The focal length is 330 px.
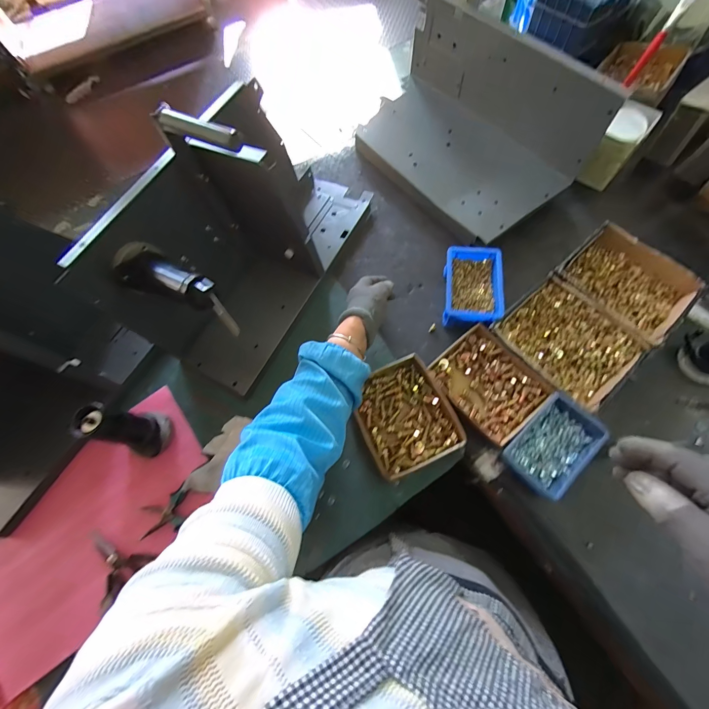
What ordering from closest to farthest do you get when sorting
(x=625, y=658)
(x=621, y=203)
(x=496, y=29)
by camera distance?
(x=625, y=658) < (x=496, y=29) < (x=621, y=203)

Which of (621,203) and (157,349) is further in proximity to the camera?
(621,203)

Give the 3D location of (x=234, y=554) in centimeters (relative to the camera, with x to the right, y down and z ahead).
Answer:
(-8.4, 13.9, 23.0)

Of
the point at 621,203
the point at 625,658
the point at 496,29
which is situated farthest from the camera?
the point at 621,203

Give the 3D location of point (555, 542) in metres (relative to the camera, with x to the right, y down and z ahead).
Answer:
(0.310, 0.290, 0.511)

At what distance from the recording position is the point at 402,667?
0.663ft

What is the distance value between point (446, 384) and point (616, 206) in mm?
618

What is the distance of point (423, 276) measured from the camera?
69.2cm

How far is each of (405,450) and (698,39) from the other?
112.0 cm

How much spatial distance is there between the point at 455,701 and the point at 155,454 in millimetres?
527

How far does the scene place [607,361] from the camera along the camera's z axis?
1.874ft

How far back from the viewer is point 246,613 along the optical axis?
7.72 inches

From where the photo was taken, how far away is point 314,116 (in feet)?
5.301

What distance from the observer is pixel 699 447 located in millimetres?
541

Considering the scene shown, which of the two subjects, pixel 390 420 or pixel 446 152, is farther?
pixel 446 152

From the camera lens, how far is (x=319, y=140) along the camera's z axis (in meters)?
1.453

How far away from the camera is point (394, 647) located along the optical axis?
210mm

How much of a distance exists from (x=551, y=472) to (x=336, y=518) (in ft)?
1.142

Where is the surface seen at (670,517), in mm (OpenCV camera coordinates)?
(243, 126, 254)

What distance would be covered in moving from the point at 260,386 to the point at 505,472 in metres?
0.443

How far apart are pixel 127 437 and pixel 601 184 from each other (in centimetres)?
103.9

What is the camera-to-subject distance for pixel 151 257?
0.502 metres
